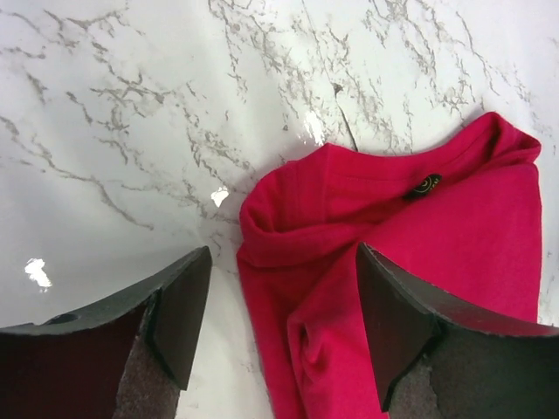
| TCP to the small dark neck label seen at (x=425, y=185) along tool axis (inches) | 2 |
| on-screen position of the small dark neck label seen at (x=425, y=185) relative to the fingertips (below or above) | above |
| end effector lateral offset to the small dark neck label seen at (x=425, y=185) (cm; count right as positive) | 8 |
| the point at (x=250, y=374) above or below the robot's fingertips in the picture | below |
